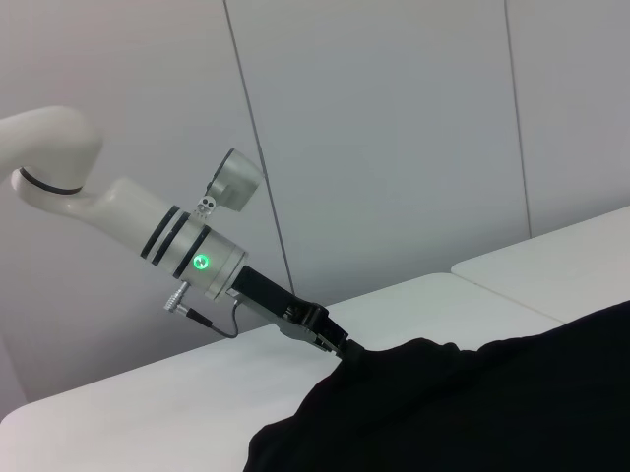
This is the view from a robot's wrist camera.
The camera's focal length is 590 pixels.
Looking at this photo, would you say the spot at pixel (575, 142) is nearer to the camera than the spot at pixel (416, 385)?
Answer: No.
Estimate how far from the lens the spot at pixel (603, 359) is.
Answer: 0.544 metres.
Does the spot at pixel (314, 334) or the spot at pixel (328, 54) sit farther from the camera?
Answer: The spot at pixel (328, 54).
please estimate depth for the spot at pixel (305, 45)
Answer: 0.810 metres.
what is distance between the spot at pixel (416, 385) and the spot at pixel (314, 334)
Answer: 0.108 metres.
